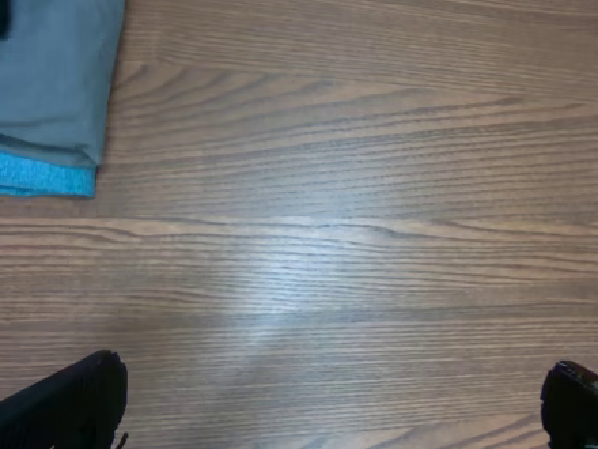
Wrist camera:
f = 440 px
camera depth of the spot at pixel (215, 362):
323 mm
distance from camera to the spot at pixel (48, 146):
295 mm
the spot at pixel (21, 75) depth:
273 mm
